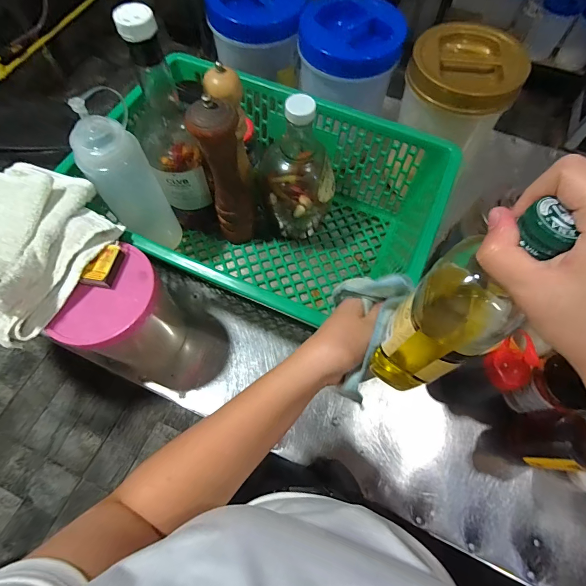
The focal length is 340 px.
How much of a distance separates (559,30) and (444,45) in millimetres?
2030

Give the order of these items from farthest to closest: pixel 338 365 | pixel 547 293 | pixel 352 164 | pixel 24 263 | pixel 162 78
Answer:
pixel 352 164
pixel 162 78
pixel 24 263
pixel 338 365
pixel 547 293

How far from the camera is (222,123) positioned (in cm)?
42.5

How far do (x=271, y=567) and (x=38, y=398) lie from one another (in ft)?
5.01

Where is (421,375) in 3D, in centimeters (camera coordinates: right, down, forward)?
(10.9, 7.0, 28.3)

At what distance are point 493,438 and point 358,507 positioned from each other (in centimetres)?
31.3

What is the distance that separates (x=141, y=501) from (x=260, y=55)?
2.393ft

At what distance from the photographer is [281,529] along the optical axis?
8.35 inches

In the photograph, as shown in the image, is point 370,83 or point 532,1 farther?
point 532,1

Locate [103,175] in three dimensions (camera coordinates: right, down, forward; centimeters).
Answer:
(-25.6, -15.9, 46.4)

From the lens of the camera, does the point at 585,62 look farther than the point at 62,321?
Yes

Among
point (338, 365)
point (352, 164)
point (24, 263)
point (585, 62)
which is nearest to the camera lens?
point (338, 365)

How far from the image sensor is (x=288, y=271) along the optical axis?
0.61 m

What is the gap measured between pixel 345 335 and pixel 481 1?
2.65 metres

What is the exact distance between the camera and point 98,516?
0.881ft

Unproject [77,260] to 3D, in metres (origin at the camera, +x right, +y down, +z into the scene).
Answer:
(-0.251, -0.038, 0.399)

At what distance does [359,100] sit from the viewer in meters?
0.58

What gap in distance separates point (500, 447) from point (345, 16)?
699mm

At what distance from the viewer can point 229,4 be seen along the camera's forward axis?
1.859 ft

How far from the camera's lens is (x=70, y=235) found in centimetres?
40.6

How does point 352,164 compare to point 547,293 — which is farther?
point 352,164

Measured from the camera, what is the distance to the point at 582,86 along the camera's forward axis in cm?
178.4

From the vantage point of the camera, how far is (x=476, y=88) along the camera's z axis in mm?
487
